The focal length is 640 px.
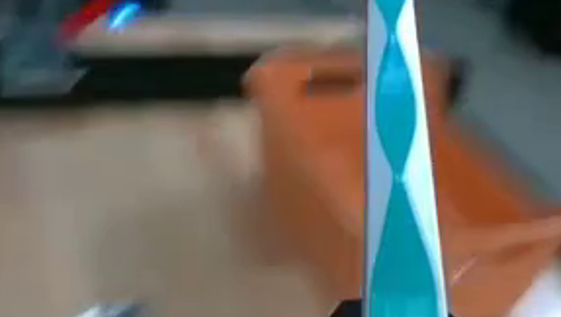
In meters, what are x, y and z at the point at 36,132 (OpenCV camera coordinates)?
(-0.169, -0.017, 0.465)

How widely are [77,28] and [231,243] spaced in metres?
0.260

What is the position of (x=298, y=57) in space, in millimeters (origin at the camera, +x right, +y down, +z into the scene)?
(13, -67, 439)

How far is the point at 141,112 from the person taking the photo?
50.9cm

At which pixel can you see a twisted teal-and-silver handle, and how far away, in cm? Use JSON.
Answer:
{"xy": [401, 173], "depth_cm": 9.4}

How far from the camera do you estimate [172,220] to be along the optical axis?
396 mm

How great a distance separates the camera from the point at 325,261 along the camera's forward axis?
1.120 feet

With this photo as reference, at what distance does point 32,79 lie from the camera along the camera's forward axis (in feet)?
1.593

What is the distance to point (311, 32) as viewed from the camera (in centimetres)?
71.0

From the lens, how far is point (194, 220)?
0.399 m

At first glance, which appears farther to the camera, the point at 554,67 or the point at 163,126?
the point at 554,67

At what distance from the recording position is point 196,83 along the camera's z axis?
20.86 inches

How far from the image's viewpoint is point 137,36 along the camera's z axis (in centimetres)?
58.8

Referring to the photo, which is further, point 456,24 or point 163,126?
point 456,24

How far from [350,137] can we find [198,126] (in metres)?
0.118

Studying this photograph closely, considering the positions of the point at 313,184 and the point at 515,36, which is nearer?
the point at 313,184

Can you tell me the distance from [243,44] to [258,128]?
0.232 metres

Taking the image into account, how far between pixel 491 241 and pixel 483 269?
19 mm
